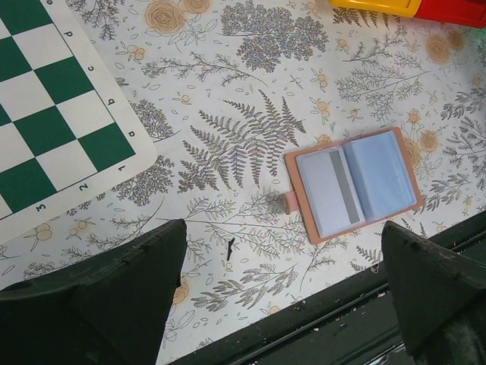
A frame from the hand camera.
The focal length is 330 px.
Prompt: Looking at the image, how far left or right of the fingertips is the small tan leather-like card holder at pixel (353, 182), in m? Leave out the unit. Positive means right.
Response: 0.080

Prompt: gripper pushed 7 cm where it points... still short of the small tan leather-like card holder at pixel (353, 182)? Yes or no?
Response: yes

